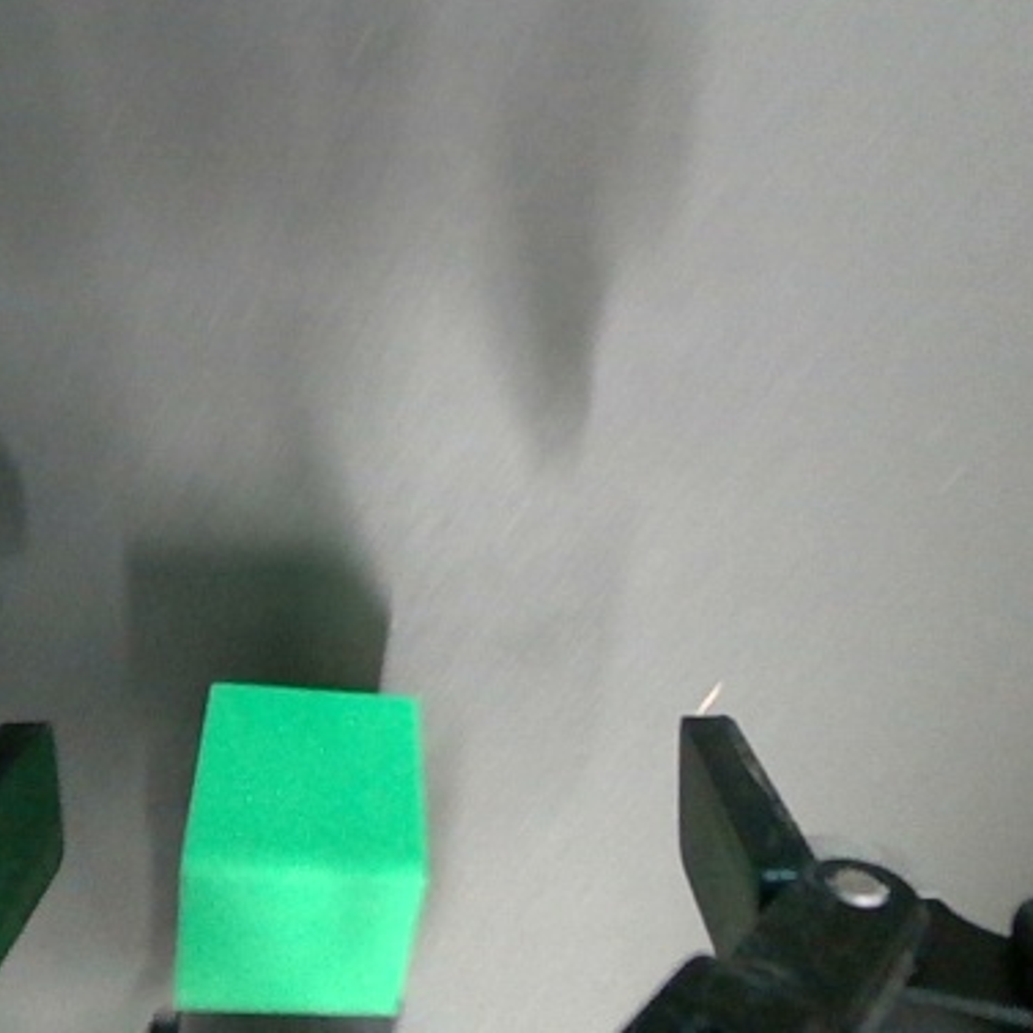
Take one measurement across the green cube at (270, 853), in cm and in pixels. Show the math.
Real span ≈ 3.5 cm
Opposite edges: (184, 846), (427, 866)
Apparent span = √((427 − 184)² + (866 − 846)²) = 244 px
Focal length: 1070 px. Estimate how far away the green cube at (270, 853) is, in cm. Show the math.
Distance from the camera = focal length × real span ÷ apparent span = 1070 × 3.5 ÷ 244 = 15.3 cm
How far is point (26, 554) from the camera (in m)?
0.170
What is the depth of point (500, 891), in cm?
23.0
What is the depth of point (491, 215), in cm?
15.1
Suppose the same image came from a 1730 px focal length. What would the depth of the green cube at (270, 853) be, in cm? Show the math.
Distance from the camera = focal length × real span ÷ apparent span = 1730 × 3.5 ÷ 244 = 24.8 cm
